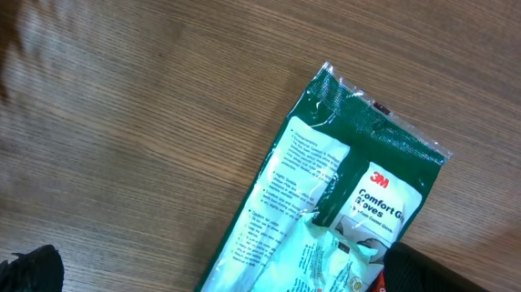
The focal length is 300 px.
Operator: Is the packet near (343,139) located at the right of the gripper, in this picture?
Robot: Yes.
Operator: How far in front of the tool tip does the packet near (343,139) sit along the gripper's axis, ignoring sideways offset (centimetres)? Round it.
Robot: Ignoring sideways offset, the packet near (343,139) is ahead of the fingertips along the gripper's axis by 14 centimetres.
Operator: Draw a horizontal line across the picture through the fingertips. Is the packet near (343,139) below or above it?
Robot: The packet near (343,139) appears above the fingertips in the picture.
